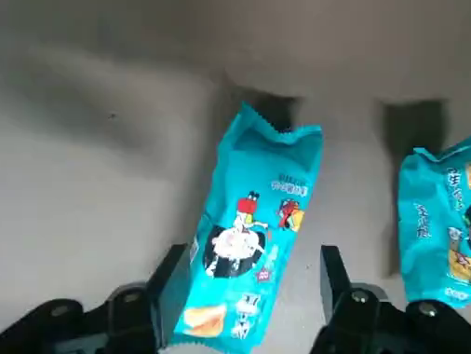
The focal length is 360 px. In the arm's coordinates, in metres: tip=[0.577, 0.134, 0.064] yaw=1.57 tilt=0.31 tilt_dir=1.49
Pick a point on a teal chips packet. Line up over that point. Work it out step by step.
Teal chips packet: at (252, 234)
Going straight down, the gripper lands at: (250, 246)
Error right in the image ≈ 0.001 m
Error up in the image ≈ 0.005 m
Image right, in the arm's axes = (cos(yaw), sin(yaw)) = (cos(1.57), sin(1.57)) = (0.001, 1.000)
Image up, in the arm's axes = (-sin(yaw), cos(yaw)) = (-1.000, 0.001)
Move = error right × image right + error up × image up = 0.001 × (0.001, 1.000) + 0.005 × (-1.000, 0.001) = (-0.005, 0.001) m
Goal = tip + move = (0.577, 0.134) + (-0.005, 0.001) = (0.572, 0.135) m
Distance to move = √((-0.005)² + 0.001²) = 0.005 m
Lined up before the move (within 0.02 m)? 0.005 < 0.02, so yes
